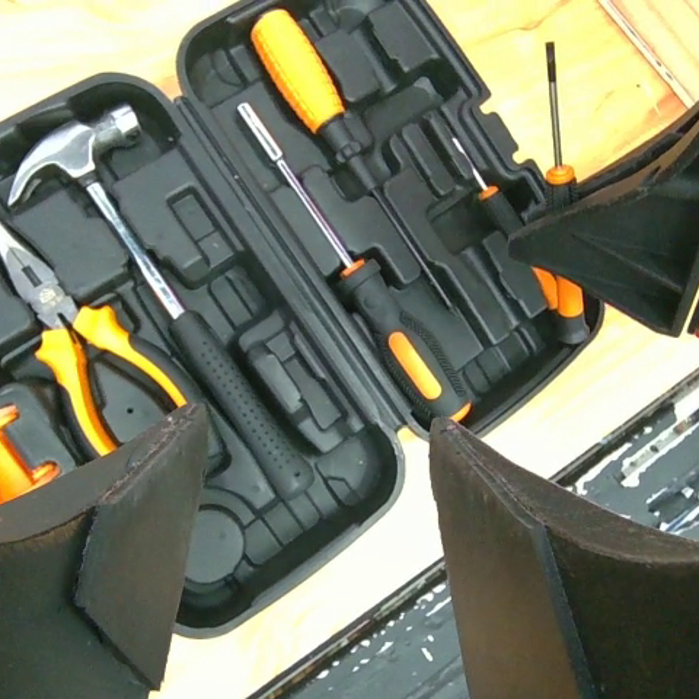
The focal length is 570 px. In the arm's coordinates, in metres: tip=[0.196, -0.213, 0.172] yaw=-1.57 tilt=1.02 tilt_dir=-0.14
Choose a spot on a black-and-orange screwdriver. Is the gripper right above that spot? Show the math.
Black-and-orange screwdriver: pixel (418, 364)
Spot straight below the gripper: (258, 426)
Gap right in the image ≈ 0.078 m
Gap up in the image ≈ 0.033 m
Image right, in the arm's axes = (cos(yaw), sin(yaw)) = (cos(-1.57), sin(-1.57)) = (0.001, -1.000)
Image up, in the arm's axes = (-sin(yaw), cos(yaw)) = (1.000, 0.001)
Move = gap right × image right + gap up × image up = 0.078 × (0.001, -1.000) + 0.033 × (1.000, 0.001) = (0.033, -0.078) m
New position = tip + move = (0.196, -0.213) + (0.033, -0.078) = (0.229, -0.291) m
Length of the move = √(0.033² + (-0.078)²) = 0.085 m
Lined up (within 0.02 m)? 0.085 ≥ 0.02, so no
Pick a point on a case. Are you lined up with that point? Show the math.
Case: pixel (230, 236)
Spot straight below the gripper: (258, 426)
Gap right in the image ≈ -0.018 m
Gap up in the image ≈ 0.094 m
Image right, in the arm's axes = (cos(yaw), sin(yaw)) = (cos(-1.57), sin(-1.57)) = (0.001, -1.000)
Image up, in the arm's axes = (-sin(yaw), cos(yaw)) = (1.000, 0.001)
Move = gap right × image right + gap up × image up = -0.018 × (0.001, -1.000) + 0.094 × (1.000, 0.001) = (0.094, 0.018) m
New position = tip + move = (0.196, -0.213) + (0.094, 0.018) = (0.290, -0.195) m
Length of the move = √(0.094² + 0.018²) = 0.096 m
Lined up (within 0.02 m)? 0.096 ≥ 0.02, so no
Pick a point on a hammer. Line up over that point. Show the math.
Hammer: pixel (72, 149)
Spot straight below the gripper: (258, 426)
Gap right in the image ≈ -0.095 m
Gap up in the image ≈ 0.129 m
Image right, in the arm's axes = (cos(yaw), sin(yaw)) = (cos(-1.57), sin(-1.57)) = (0.001, -1.000)
Image up, in the arm's axes = (-sin(yaw), cos(yaw)) = (1.000, 0.001)
Move = gap right × image right + gap up × image up = -0.095 × (0.001, -1.000) + 0.129 × (1.000, 0.001) = (0.129, 0.095) m
New position = tip + move = (0.196, -0.213) + (0.129, 0.095) = (0.325, -0.118) m
Length of the move = √(0.129² + 0.095²) = 0.160 m
Lined up before moving (within 0.02 m)? 0.160 ≥ 0.02, so no
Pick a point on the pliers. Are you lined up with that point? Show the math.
Pliers: pixel (34, 280)
Spot straight below the gripper: (258, 426)
Gap right in the image ≈ -0.108 m
Gap up in the image ≈ 0.065 m
Image right, in the arm's axes = (cos(yaw), sin(yaw)) = (cos(-1.57), sin(-1.57)) = (0.001, -1.000)
Image up, in the arm's axes = (-sin(yaw), cos(yaw)) = (1.000, 0.001)
Move = gap right × image right + gap up × image up = -0.108 × (0.001, -1.000) + 0.065 × (1.000, 0.001) = (0.065, 0.108) m
New position = tip + move = (0.196, -0.213) + (0.065, 0.108) = (0.261, -0.105) m
Length of the move = √(0.065² + 0.108²) = 0.126 m
Lined up (within 0.02 m)? 0.126 ≥ 0.02, so no
